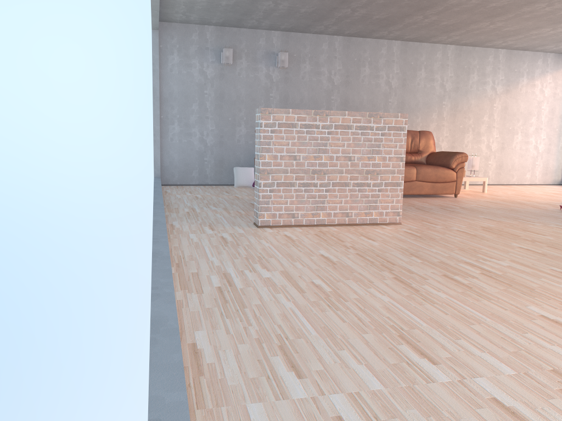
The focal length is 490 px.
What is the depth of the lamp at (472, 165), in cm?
797.3
